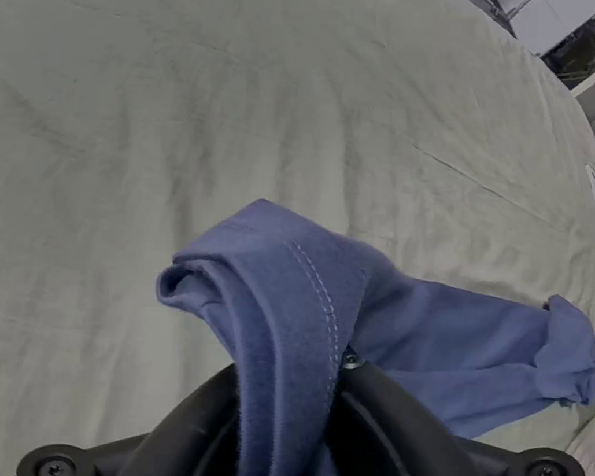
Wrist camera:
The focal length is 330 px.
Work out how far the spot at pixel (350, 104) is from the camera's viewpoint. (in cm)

33 cm, roughly.

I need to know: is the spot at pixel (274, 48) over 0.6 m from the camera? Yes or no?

no

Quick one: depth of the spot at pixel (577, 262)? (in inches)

Approximately 19 in.

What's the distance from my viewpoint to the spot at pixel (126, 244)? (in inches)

It's about 8 in away.

